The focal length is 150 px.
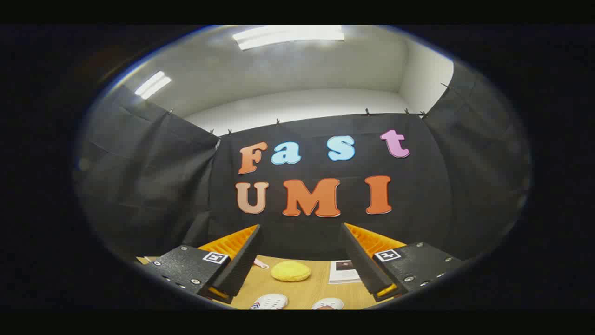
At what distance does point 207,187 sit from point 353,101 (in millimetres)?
2069

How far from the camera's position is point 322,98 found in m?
1.862

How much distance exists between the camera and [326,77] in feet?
5.712

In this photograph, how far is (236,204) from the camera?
96.4 centimetres

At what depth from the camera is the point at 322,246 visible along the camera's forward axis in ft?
2.508

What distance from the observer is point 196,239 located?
2.881 ft

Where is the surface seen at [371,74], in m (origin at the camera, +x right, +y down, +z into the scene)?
(1.034, -1.686, 1.604)

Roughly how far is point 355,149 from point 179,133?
1185 mm

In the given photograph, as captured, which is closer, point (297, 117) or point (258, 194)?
point (258, 194)

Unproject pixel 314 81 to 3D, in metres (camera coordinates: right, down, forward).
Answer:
(0.183, -1.522, 1.806)

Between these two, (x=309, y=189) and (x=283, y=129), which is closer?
(x=309, y=189)

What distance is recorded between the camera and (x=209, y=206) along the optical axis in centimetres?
100.8

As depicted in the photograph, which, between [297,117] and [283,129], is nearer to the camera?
[283,129]

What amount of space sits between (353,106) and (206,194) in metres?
2.038

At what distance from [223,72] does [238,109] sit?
2.415 ft

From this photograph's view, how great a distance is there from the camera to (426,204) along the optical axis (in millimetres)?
670

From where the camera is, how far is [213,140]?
1066 mm

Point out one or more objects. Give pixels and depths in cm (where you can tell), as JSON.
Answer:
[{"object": "printed paper sheet", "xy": [343, 271], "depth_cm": 53.6}, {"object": "wooden table", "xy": [307, 291]}]
